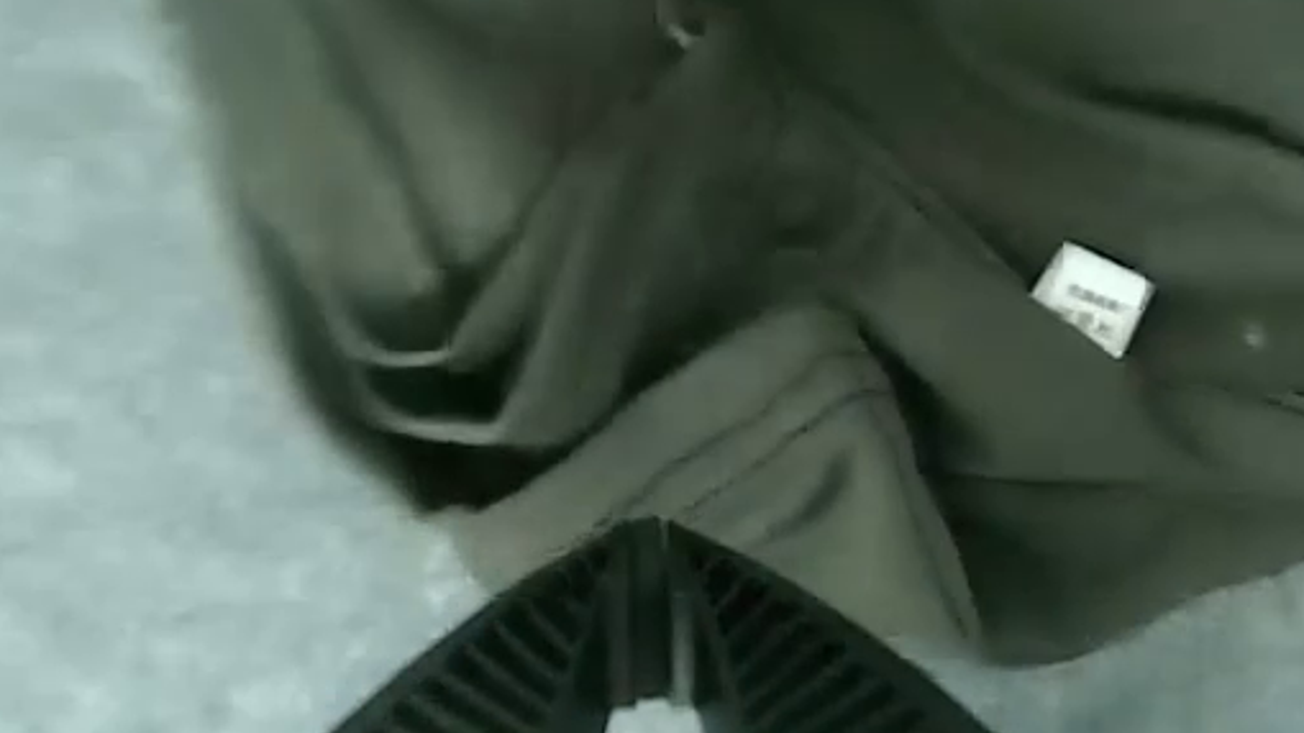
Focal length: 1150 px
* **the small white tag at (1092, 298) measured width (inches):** 0.4
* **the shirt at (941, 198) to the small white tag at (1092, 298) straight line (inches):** 1.1
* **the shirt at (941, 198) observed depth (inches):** 7.0
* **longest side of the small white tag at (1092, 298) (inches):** 0.6
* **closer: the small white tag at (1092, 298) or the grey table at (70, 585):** small white tag
